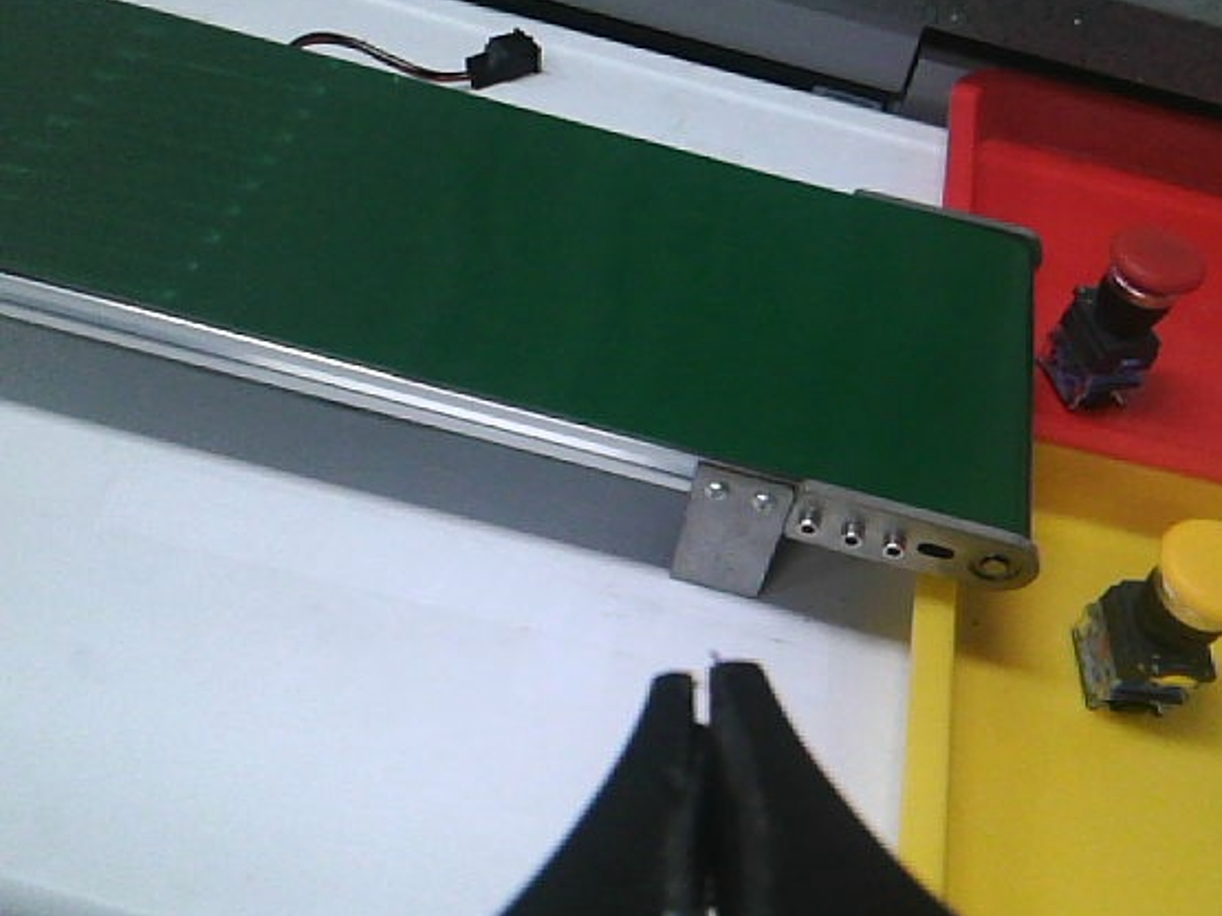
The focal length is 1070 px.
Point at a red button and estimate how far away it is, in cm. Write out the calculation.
Pixel: (1157, 260)
Edge pixels: (1113, 262), (1203, 262)
Size in pixels = 1203 − 1113 = 90 px
Actual size ≈ 3.5 cm
Depth = focal length × actual size ÷ size in pixels = 1070 × 3.5 ÷ 90 = 41.6 cm
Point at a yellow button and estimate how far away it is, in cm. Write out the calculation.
Pixel: (1220, 575)
Edge pixels: (1218, 522), (1218, 628)
Size in pixels = 628 − 522 = 106 px
Actual size ≈ 3.5 cm
Depth = focal length × actual size ÷ size in pixels = 1070 × 3.5 ÷ 106 = 35.3 cm
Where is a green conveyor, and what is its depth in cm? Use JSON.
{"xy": [227, 201], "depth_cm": 38.0}
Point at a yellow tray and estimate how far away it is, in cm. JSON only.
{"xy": [1205, 855], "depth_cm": 35.8}
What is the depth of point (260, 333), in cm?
34.8
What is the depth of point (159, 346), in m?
0.355
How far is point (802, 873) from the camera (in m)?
0.075
